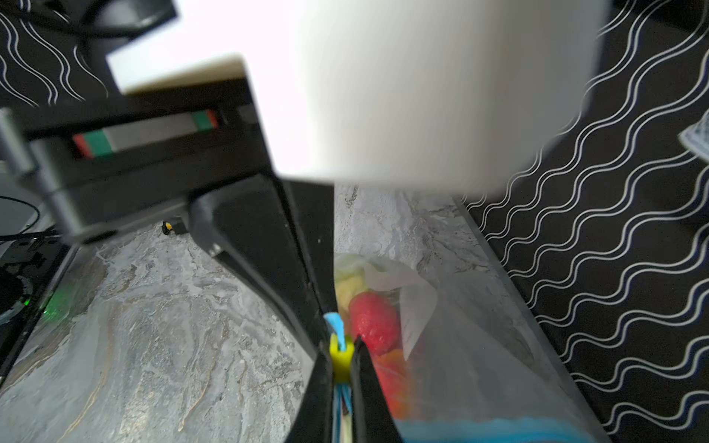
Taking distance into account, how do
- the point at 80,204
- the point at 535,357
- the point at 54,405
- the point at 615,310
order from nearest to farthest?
the point at 80,204 < the point at 54,405 < the point at 615,310 < the point at 535,357

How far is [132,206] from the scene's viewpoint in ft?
0.191

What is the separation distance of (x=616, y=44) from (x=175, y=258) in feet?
2.265

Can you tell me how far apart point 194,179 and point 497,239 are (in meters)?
0.579

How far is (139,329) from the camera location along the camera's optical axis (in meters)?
0.323

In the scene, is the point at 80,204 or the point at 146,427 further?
the point at 146,427

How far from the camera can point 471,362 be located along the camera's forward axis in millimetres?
375

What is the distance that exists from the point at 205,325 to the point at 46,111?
1.172ft

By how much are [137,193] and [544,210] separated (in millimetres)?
536

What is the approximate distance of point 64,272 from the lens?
0.350 metres

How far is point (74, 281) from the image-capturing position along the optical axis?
1.127 ft

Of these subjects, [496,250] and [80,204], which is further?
[496,250]

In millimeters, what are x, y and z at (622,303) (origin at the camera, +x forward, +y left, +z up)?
(353, -352, -101)

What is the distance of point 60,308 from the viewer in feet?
1.051

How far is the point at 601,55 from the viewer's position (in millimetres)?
355

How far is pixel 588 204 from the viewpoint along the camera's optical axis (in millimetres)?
382

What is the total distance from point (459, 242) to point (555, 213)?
155mm

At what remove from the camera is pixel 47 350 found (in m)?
0.291

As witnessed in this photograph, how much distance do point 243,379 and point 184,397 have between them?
0.066 m

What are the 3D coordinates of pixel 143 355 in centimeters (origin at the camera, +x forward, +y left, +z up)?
(30.7, 26.8, -16.0)

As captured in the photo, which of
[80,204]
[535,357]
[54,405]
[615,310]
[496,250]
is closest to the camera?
[80,204]

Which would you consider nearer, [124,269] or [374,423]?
[374,423]

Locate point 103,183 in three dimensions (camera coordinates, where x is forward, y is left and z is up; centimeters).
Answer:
(5.5, 5.9, 0.9)
